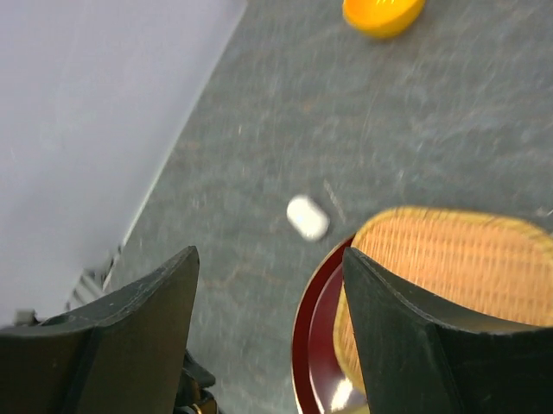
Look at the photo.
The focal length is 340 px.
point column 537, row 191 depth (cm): 33.6
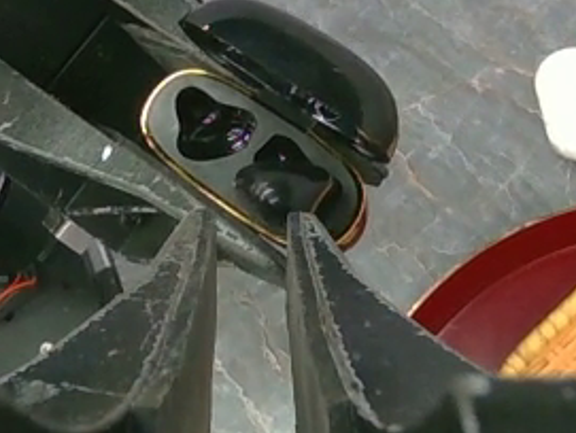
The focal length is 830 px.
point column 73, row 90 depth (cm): 22.8
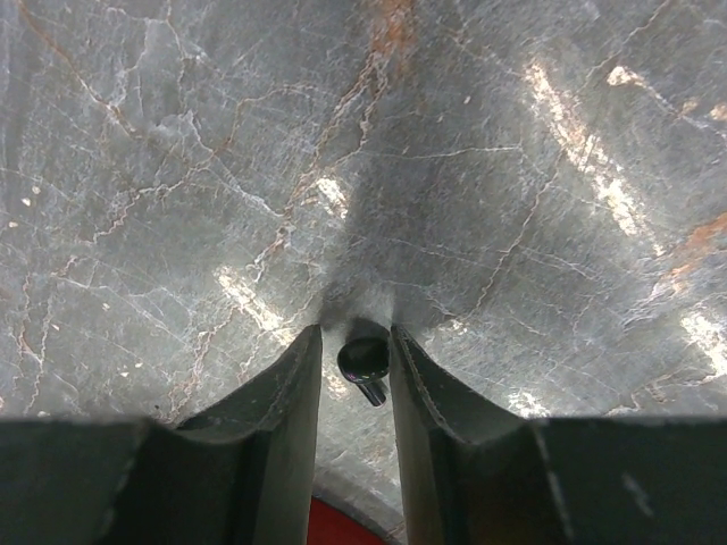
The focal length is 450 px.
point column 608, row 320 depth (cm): 13.5
